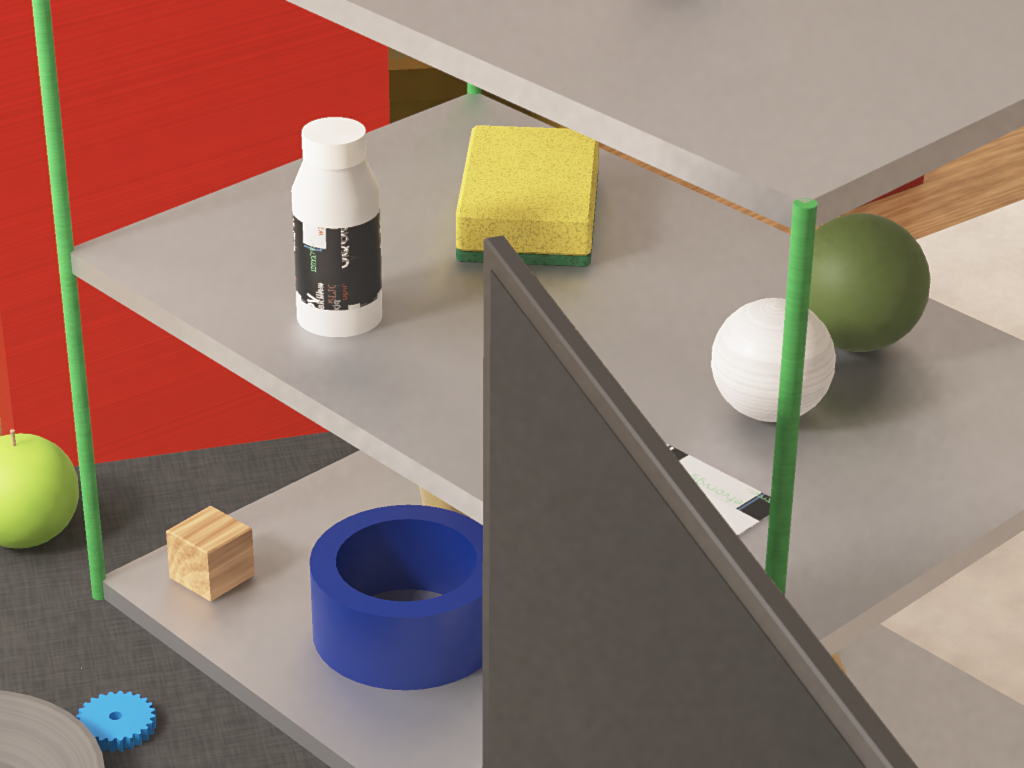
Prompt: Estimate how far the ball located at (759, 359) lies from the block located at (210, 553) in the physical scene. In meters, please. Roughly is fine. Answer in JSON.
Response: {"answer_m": 0.4}

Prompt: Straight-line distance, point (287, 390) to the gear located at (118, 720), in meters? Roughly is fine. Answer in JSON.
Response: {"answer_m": 0.2}

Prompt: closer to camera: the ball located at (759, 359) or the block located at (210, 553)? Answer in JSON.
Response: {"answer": "ball"}

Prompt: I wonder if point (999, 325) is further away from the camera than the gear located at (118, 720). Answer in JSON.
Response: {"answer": true}

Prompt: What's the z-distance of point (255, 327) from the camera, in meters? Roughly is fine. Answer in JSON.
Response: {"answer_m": 1.2}

